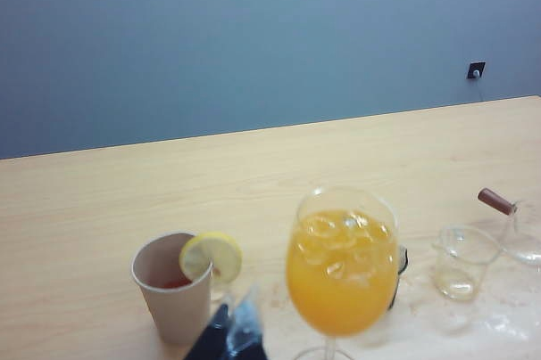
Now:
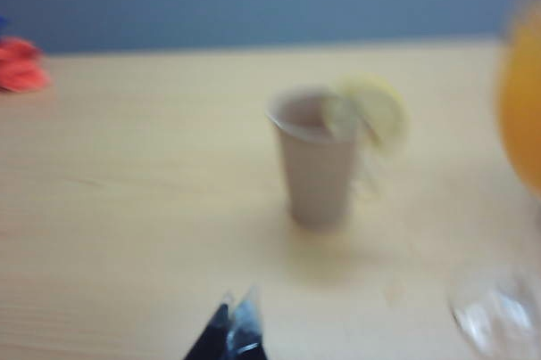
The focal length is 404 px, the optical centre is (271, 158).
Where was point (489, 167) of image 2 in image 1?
hidden
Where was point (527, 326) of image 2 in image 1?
out of view
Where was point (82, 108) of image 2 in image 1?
out of view
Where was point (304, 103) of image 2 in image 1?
[160, 244]
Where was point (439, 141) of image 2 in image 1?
[278, 230]
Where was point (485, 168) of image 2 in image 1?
hidden
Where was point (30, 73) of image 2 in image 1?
out of view
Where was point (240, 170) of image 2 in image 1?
[111, 294]
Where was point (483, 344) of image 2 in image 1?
out of view
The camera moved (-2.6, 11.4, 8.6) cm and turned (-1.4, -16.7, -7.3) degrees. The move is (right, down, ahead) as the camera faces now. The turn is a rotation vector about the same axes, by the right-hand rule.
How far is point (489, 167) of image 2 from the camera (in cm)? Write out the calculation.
Same point in image 1: hidden, so can't triangulate
Estimated depth ≈ 39.6 cm
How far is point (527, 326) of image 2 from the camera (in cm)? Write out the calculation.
Same point in image 1: out of view, so can't triangulate
Estimated depth ≈ 25.4 cm
